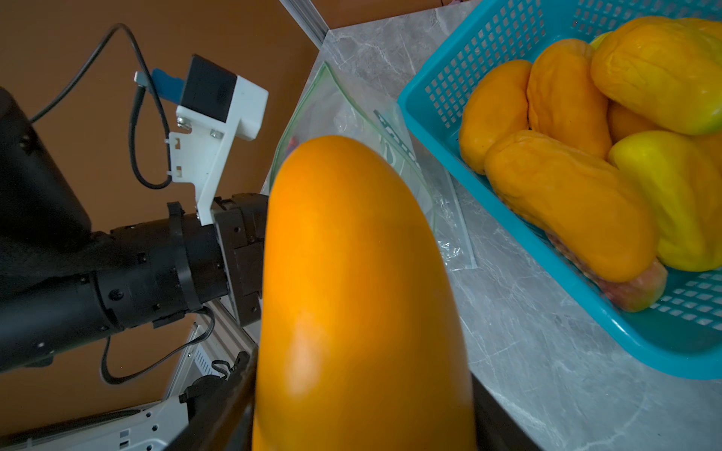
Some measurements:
Which of the surface at (x=458, y=189) and the surface at (x=526, y=415) is at the greater distance from the camera?
(1) the surface at (x=526, y=415) (2) the surface at (x=458, y=189)
Answer:
(2)
Which of the surface at (x=503, y=211) and the surface at (x=501, y=245) is at the greater distance from the camera?
(1) the surface at (x=501, y=245) (2) the surface at (x=503, y=211)
Answer:
(1)
Which of the surface at (x=563, y=170) and the surface at (x=593, y=353) is at the greater distance from the camera?
(1) the surface at (x=593, y=353) (2) the surface at (x=563, y=170)
Answer:
(1)
camera to the surface at (x=560, y=94) distance pls
(1) 5.7 cm (2) 57.9 cm (3) 12.3 cm (4) 26.7 cm
Answer:
(4)
Measure the surface at (x=560, y=94) to the surface at (x=458, y=189), straight line.
(1) 3.3 cm (2) 14.8 cm (3) 7.0 cm
Answer:
(2)
How much is the distance from the surface at (x=563, y=170) to the surface at (x=593, y=353)?
(1) 12.0 cm (2) 27.0 cm (3) 18.0 cm
Answer:
(3)
